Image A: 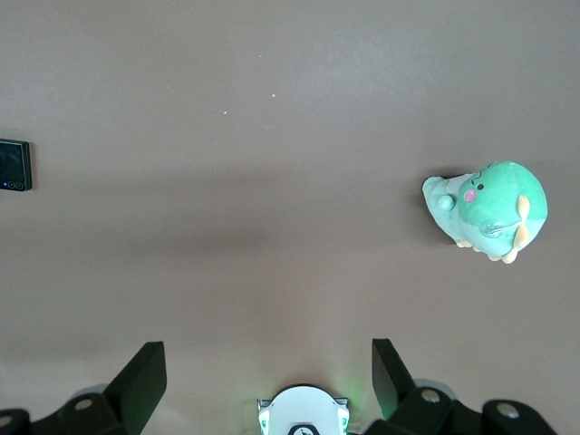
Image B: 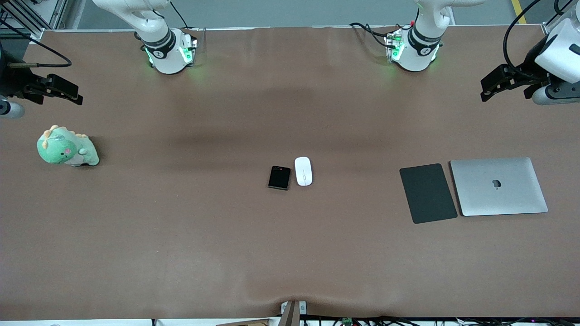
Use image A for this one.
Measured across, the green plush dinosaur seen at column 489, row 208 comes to 0.16m.
